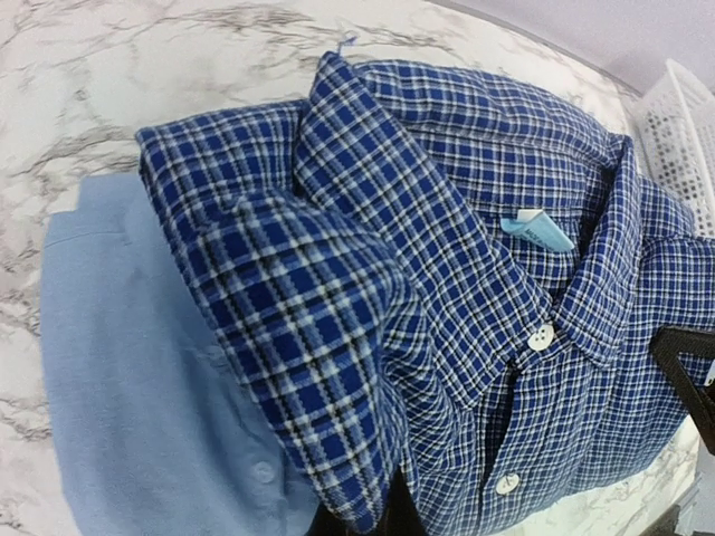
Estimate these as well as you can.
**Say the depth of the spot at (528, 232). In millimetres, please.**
128 mm.

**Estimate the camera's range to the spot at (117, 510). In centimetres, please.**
15.1 cm.

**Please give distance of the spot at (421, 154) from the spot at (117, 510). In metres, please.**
0.231 m.

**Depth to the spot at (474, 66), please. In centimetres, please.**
33.4 cm.

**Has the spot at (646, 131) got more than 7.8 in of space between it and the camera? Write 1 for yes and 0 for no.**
1

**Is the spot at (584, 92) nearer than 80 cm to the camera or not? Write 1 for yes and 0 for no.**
1

